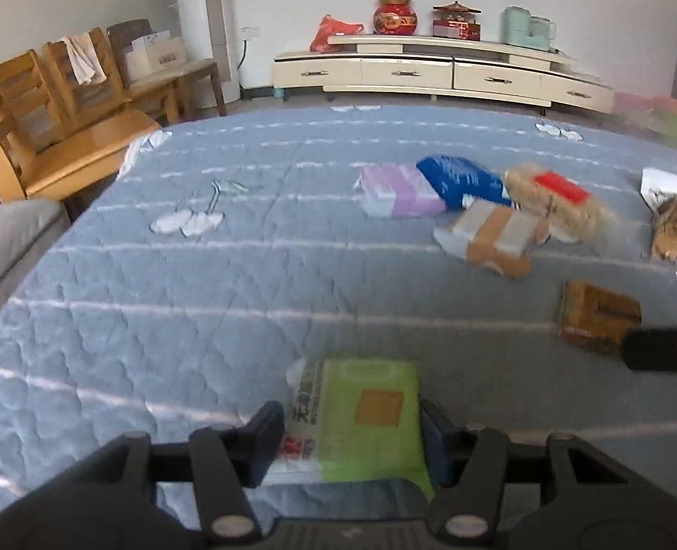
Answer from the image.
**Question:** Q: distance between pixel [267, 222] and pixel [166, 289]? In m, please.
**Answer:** 0.085 m

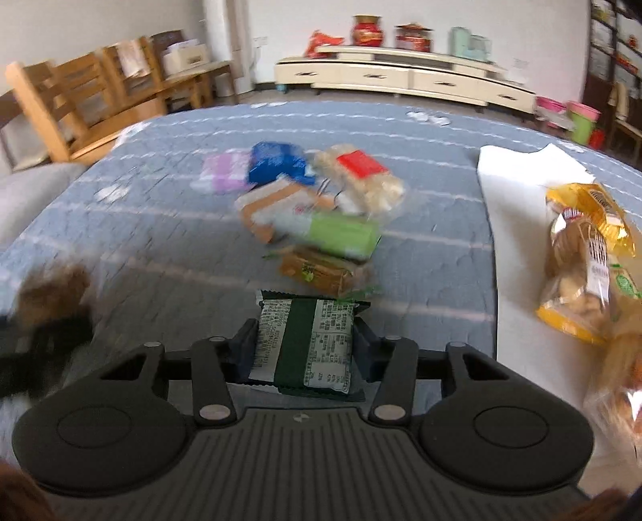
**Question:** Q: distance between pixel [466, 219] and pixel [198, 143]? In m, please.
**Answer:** 0.366 m

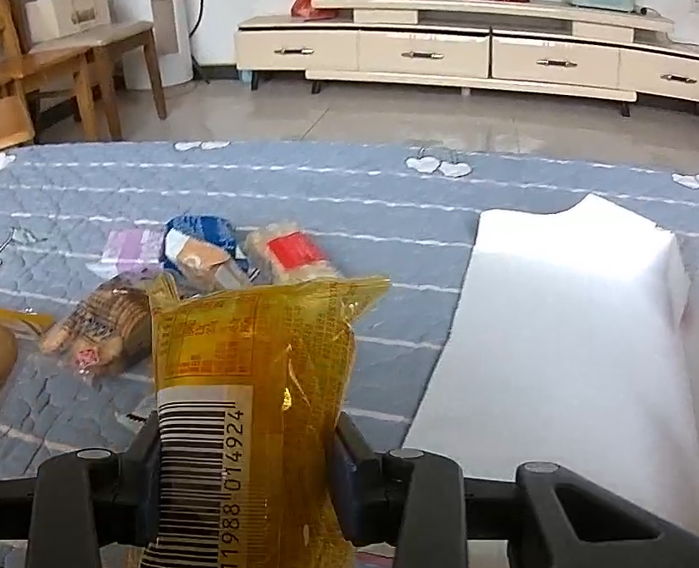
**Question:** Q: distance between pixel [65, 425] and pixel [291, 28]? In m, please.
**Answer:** 2.533 m

